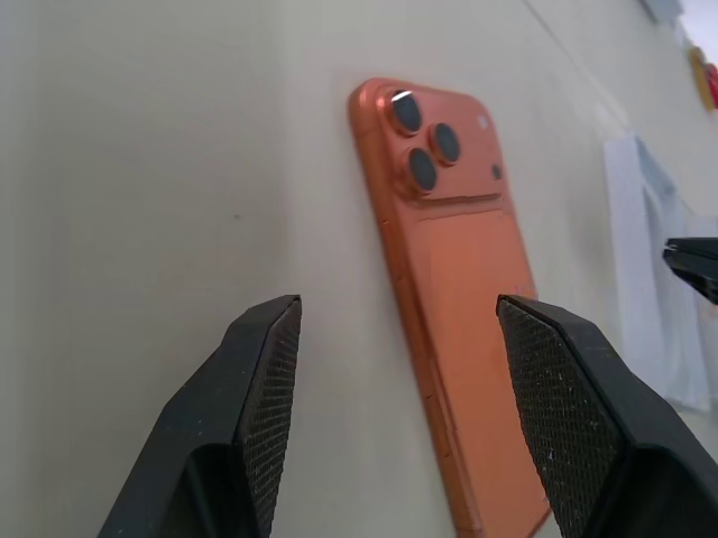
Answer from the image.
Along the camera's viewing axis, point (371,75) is 0.157 meters out.
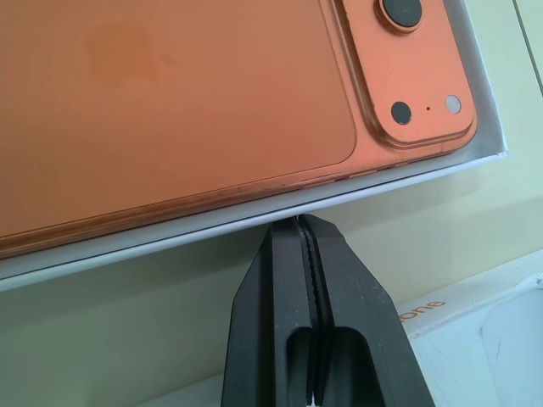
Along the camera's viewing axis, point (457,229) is 0.127 meters out.
